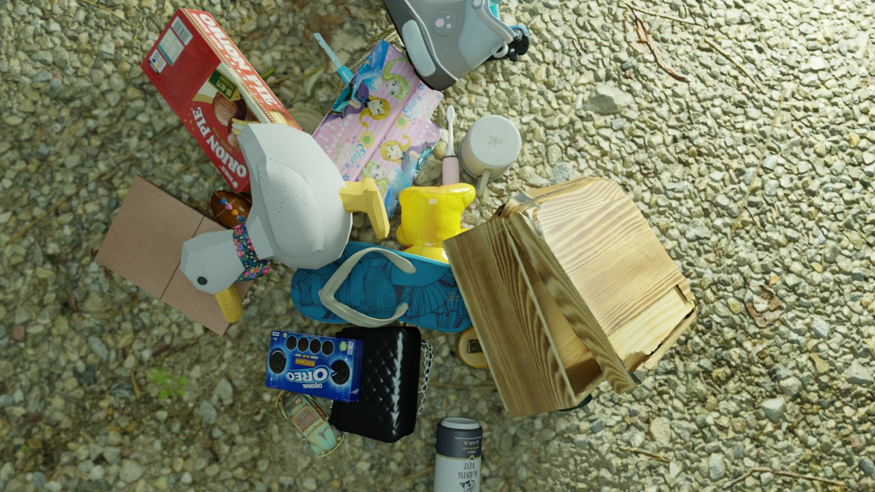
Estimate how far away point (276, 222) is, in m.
0.729
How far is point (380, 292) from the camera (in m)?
0.802
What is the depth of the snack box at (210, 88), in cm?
86.4
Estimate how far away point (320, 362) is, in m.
0.844
